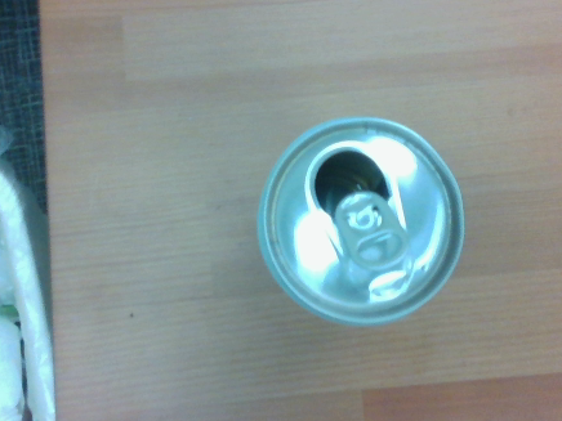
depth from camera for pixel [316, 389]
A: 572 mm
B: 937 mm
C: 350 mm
C
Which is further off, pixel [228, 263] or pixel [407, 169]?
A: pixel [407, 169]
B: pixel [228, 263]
B
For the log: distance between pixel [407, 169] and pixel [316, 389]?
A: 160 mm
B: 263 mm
A
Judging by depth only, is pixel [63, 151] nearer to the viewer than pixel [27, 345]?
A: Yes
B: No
A
